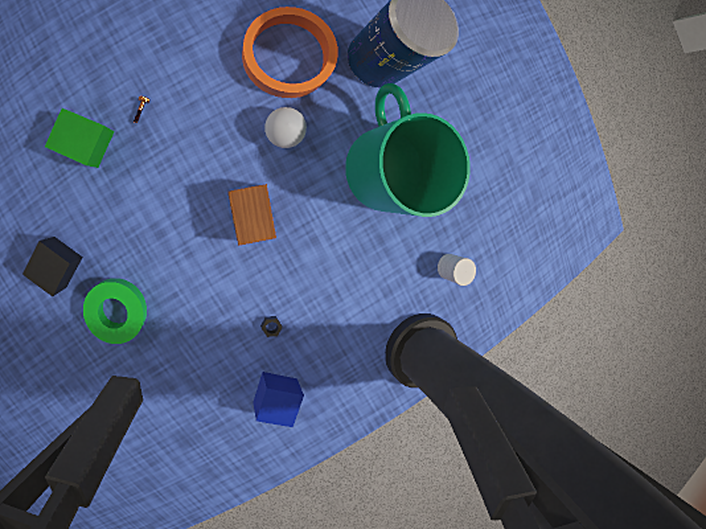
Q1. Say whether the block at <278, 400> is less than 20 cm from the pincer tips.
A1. no

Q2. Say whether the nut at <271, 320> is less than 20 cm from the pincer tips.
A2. no

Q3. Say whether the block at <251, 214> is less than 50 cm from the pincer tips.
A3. yes

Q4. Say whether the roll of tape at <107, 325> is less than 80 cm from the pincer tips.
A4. yes

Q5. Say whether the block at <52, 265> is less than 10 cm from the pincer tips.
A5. no

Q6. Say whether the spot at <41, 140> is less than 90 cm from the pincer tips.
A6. yes

